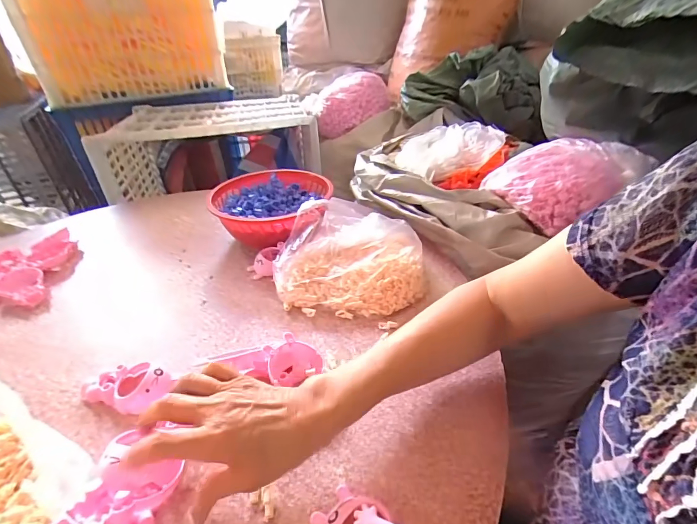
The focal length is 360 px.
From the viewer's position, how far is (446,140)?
937 mm

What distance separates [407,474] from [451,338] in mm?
130

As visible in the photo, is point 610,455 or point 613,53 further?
point 613,53

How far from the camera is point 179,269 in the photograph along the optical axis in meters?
0.61

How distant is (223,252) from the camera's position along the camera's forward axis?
65.8 cm

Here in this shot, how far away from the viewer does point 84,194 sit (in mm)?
1689

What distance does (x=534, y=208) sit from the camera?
1.886 feet

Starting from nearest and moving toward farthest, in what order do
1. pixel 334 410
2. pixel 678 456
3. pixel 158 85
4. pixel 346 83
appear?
pixel 678 456 → pixel 334 410 → pixel 346 83 → pixel 158 85

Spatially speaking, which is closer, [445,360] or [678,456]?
[678,456]

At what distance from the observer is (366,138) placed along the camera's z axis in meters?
1.25

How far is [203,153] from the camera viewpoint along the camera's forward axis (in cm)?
144.4

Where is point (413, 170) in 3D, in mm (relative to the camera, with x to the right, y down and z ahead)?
(152, -214, 839)

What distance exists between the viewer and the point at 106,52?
4.259 ft

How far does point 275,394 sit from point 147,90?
1.59 metres

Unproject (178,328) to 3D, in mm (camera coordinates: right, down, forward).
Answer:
(-236, 92, 493)

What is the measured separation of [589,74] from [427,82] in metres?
0.67

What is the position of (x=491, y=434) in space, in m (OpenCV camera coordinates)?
(0.139, 0.169, 0.348)

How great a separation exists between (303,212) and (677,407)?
19.61 inches

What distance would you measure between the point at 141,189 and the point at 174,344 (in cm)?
110.6

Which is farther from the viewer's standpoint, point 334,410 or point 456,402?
point 456,402

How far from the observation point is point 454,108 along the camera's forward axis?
114.9cm

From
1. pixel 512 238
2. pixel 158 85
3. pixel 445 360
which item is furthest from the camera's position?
pixel 158 85

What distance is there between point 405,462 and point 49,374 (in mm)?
428
